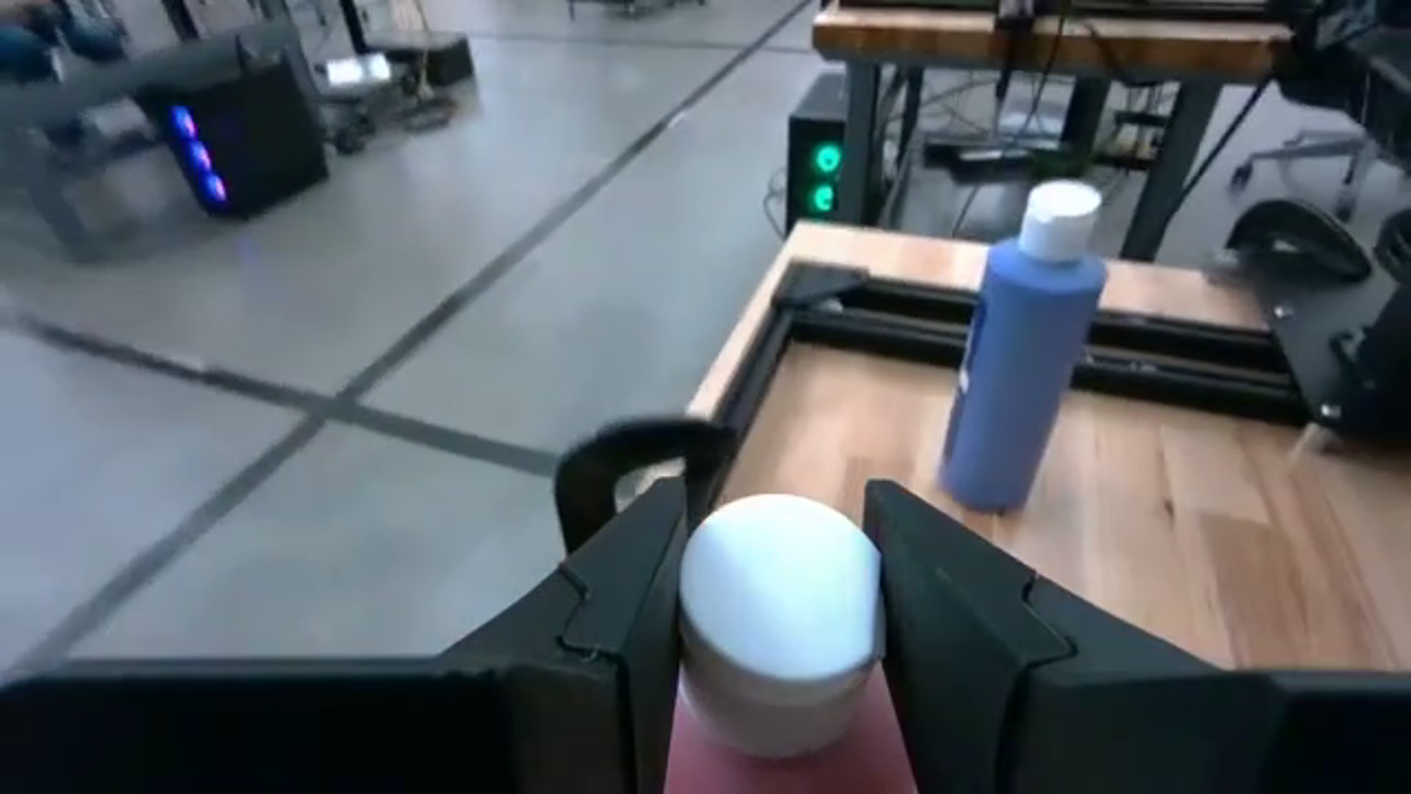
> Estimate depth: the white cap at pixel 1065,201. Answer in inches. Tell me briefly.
It's roughly 11.6 inches from the lens.
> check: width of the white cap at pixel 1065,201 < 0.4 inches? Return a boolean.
False
